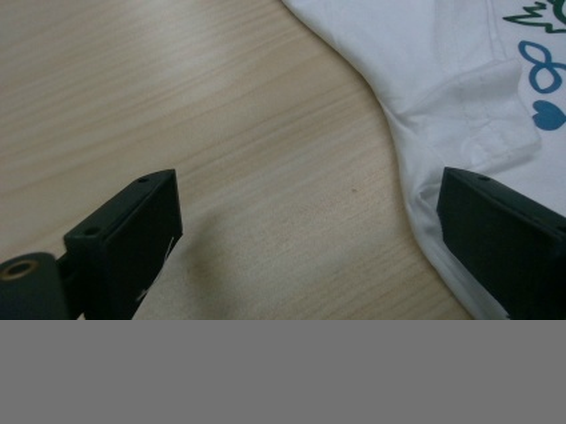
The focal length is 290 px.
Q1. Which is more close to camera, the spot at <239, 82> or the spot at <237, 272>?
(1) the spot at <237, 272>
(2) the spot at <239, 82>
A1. (1)

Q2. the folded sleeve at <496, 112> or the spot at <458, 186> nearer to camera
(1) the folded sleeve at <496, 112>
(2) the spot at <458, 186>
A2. (2)

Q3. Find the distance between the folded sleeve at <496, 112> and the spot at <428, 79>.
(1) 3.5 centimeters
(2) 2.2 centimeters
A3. (1)

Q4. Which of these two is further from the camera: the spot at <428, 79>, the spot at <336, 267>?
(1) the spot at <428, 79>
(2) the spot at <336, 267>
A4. (1)

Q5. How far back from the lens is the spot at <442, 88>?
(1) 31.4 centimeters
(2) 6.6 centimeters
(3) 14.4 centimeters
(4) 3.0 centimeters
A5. (3)

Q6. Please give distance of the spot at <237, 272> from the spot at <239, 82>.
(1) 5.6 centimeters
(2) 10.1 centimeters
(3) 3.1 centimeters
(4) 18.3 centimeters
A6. (2)

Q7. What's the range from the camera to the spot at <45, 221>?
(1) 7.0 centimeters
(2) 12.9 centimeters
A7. (2)

